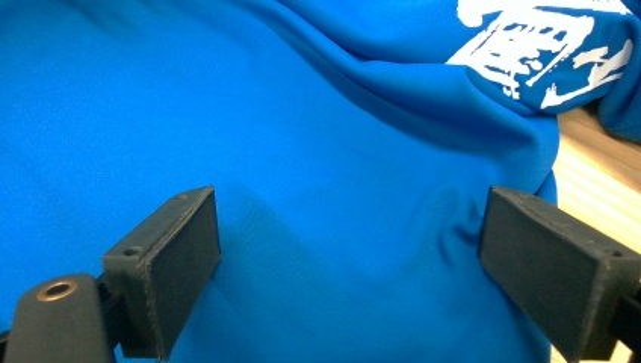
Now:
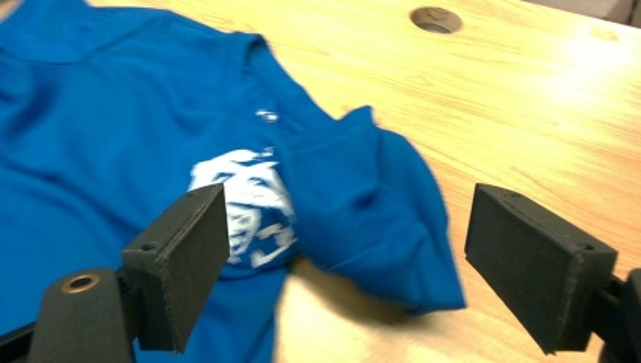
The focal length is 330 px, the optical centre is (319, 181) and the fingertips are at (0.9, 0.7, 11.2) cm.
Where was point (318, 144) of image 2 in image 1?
out of view
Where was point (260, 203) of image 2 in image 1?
[602, 9]
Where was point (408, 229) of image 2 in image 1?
out of view
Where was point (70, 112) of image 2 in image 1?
out of view
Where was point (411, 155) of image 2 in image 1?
out of view
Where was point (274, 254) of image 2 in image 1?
[569, 96]
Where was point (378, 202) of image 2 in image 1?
out of view
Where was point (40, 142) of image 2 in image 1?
out of view
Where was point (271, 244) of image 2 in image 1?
[580, 78]
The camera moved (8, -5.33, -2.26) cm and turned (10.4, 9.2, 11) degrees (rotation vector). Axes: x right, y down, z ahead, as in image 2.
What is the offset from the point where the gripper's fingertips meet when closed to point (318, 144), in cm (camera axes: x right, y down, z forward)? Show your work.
Same point in image 1: out of view, so can't triangulate
Depth by eye ≈ 16.4 cm
Right of the camera = (x − centre x) × depth / focal length = (318 − 319) × 16.4 / 330 = 0.0 cm
Down from the camera = (y − centre y) × depth / focal length = (144 − 181) × 16.4 / 330 = -1.8 cm
Offset = (right, down, depth) − fingertips = (0.0, -1.8, 16.4) − (0.9, 0.7, 11.2) = (-0.9, -2.5, 5.2) cm
Would the fingertips close on that exact spot? no
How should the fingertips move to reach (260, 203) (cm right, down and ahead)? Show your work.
Same point in image 1: (602, 9)
Lens distortion: small
Without the rotation = (602, 9) rotated by (-10.4, -9.2, -11) degrees = (479, 55)
Shift in x = 479 − 260 = 219 px
Pixels from centre = 479 − 319 = 160 px
Depth = (focal length × move right − pixels from centre × move ahead) / shift = (330 × 8 − 160 × (-2.26)) / 219 = (2640 − (-361.6)) / 219 = 3001.6 / 219 = 13.7 cm
Right of the camera = (x − centre x) × depth / focal length = (260 − 319) × 13.7 / 330 = -2.4 cm
Down from the camera = (y − centre y) × depth / focal length = (203 − 181) × 13.7 / 330 = 0.9 cm
Offset = (right, down, depth) − fingertips = (-2.4, 0.9, 13.7) − (0.9, 0.7, 11.2) = (-3.3, 0.2, 2.5) cm
Would the fingertips close on that exact spot? no
